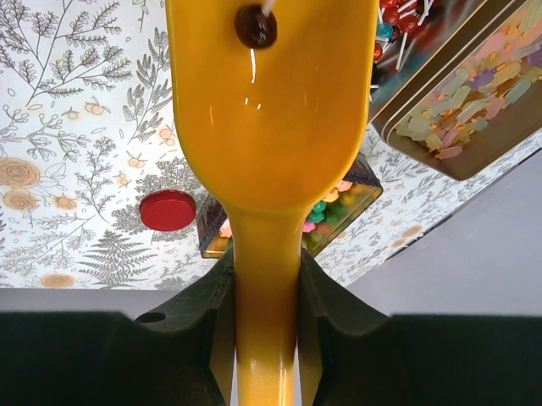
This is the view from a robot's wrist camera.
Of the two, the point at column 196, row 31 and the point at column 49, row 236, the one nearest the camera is the point at column 196, row 31.
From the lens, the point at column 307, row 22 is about 0.089 m away.
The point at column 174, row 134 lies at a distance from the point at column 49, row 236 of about 0.207 m.
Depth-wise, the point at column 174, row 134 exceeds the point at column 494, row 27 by 0.073 m.
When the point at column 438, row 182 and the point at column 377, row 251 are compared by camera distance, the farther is the point at column 377, row 251.
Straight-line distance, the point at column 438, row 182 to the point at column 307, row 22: 0.489 m.
